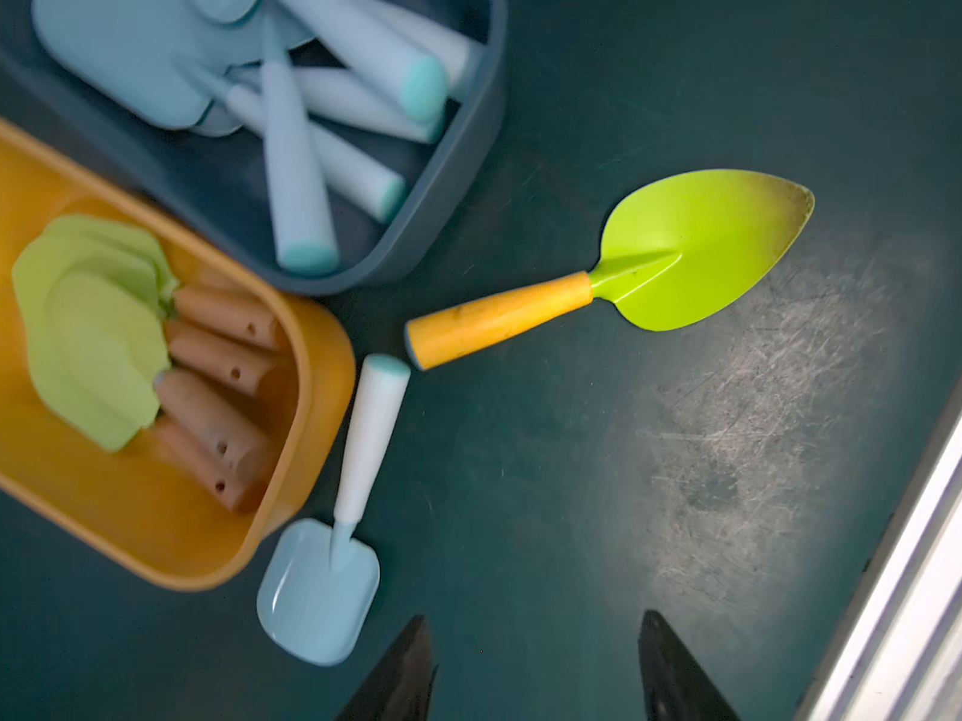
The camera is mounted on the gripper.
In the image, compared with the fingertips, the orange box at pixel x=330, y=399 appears higher.
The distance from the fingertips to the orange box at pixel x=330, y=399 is 163 millimetres.
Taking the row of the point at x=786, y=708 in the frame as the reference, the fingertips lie above it.
